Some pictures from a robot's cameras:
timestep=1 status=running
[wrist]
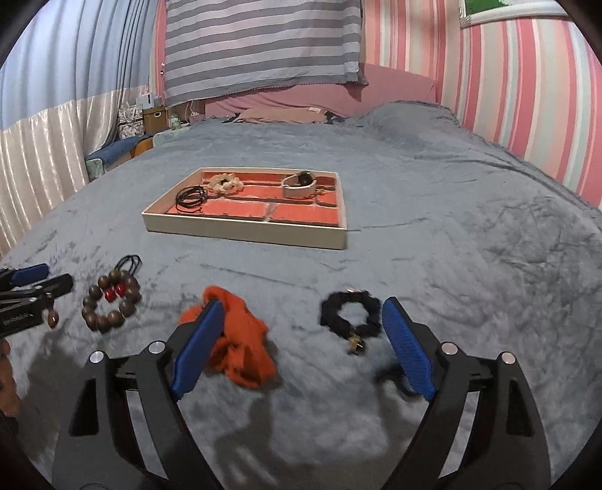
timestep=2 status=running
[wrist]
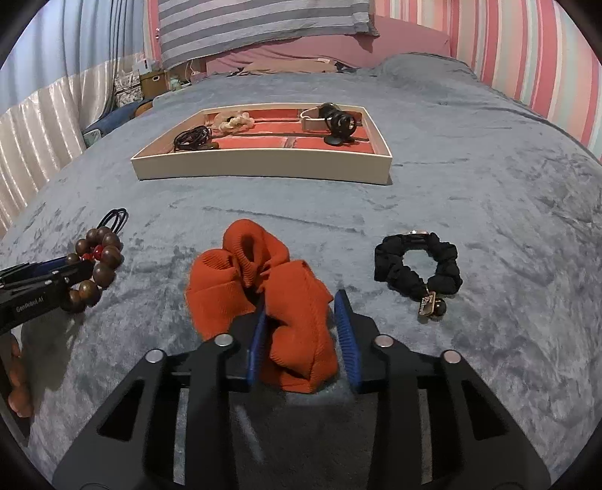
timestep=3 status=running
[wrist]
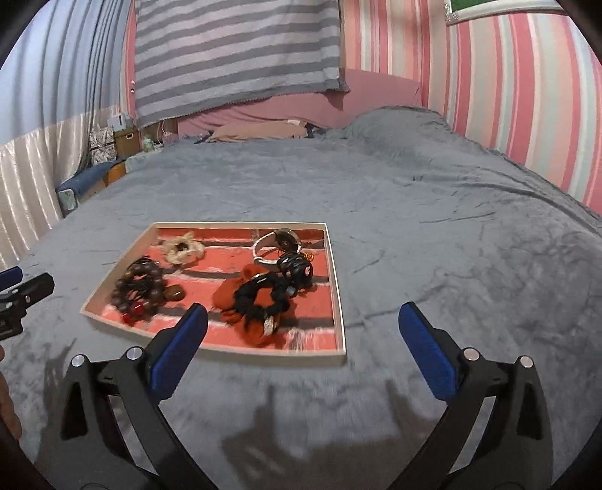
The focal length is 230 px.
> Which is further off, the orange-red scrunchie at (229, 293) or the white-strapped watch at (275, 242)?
the white-strapped watch
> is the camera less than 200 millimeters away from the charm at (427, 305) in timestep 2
yes
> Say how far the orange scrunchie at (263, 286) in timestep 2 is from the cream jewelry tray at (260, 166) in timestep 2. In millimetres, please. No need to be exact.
167 millimeters
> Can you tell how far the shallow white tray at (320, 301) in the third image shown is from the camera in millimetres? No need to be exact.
285 millimeters
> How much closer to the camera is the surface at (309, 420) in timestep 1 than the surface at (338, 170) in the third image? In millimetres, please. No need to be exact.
622 millimeters
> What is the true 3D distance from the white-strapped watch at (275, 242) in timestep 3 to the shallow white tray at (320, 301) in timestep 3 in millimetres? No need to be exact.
136 millimeters
